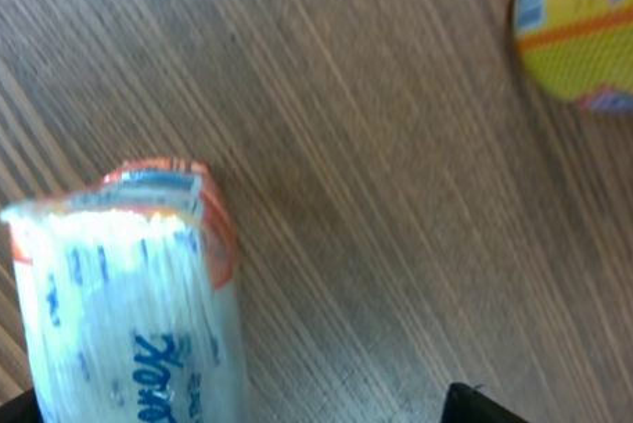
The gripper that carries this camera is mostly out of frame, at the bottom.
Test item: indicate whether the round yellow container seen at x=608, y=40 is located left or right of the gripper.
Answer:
Right
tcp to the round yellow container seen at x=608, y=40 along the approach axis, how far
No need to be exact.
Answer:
0.03 metres
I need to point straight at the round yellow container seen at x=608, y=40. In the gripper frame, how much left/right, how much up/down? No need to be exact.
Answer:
0.08 metres to the right; 0.07 metres up
